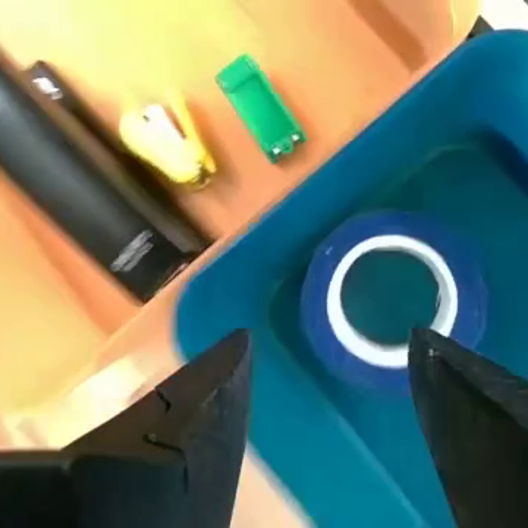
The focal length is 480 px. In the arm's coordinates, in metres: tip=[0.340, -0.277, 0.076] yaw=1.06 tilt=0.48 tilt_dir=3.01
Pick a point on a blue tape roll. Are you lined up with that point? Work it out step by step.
Blue tape roll: pixel (393, 301)
Going straight down, the gripper lands at: (351, 332)
Gap right in the picture ≈ 0.016 m
Gap up in the picture ≈ 0.011 m
Picture right, in the arm's axes = (cos(yaw), sin(yaw)) = (cos(1.06), sin(1.06)) = (0.489, 0.872)
Picture up, in the arm's axes = (-sin(yaw), cos(yaw)) = (-0.872, 0.489)
Move = gap right · picture right + gap up · picture up = 0.016 · (0.489, 0.872) + 0.011 · (-0.872, 0.489) = (-0.002, 0.019) m
Target = tip + move = (0.340, -0.277) + (-0.002, 0.019) = (0.338, -0.258) m
Length of the move = √((-0.002)² + 0.019²) = 0.019 m
Lined up (within 0.02 m)? 0.019 < 0.02, so yes
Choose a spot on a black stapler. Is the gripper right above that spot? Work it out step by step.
Black stapler: pixel (49, 162)
Going straight down, the gripper lands at: (351, 332)
Gap right in the picture ≈ -0.094 m
Gap up in the picture ≈ 0.055 m
Picture right, in the arm's axes = (cos(yaw), sin(yaw)) = (cos(1.06), sin(1.06)) = (0.489, 0.872)
Picture up, in the arm's axes = (-sin(yaw), cos(yaw)) = (-0.872, 0.489)
Move = gap right · picture right + gap up · picture up = -0.094 · (0.489, 0.872) + 0.055 · (-0.872, 0.489) = (-0.094, -0.055) m
Target = tip + move = (0.340, -0.277) + (-0.094, -0.055) = (0.246, -0.332) m
Length of the move = √((-0.094)² + (-0.055)²) = 0.109 m
Lined up (within 0.02 m)? 0.109 ≥ 0.02, so no
